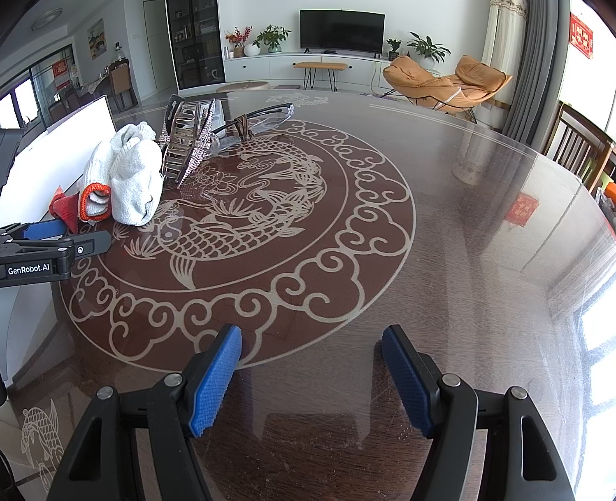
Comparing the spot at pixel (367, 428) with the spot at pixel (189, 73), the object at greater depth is the spot at pixel (189, 73).
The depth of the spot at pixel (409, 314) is 12.6cm.
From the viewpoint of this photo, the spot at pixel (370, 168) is 22.1cm away.
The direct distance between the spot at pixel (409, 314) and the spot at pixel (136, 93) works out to 479.5cm.
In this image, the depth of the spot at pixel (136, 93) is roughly 286.9cm.
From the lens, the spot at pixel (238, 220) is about 17.5cm away.
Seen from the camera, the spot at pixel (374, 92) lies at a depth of 211.4cm.
